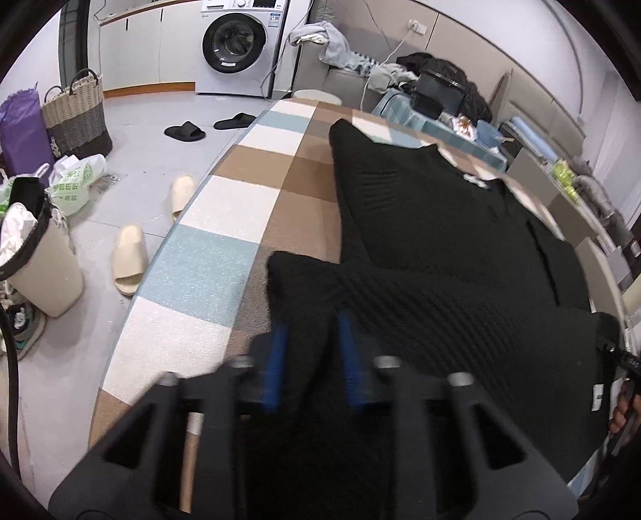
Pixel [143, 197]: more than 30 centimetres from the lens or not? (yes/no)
Yes
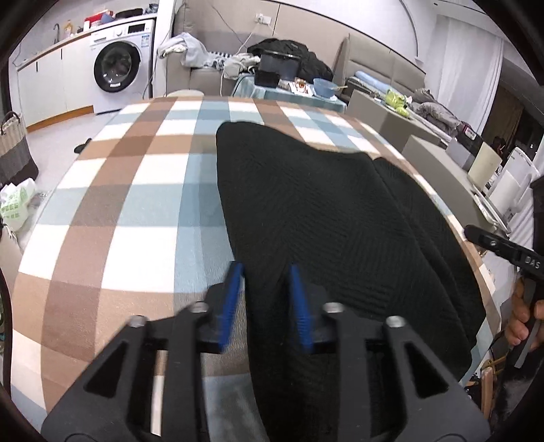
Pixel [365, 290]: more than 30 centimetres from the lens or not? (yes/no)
No
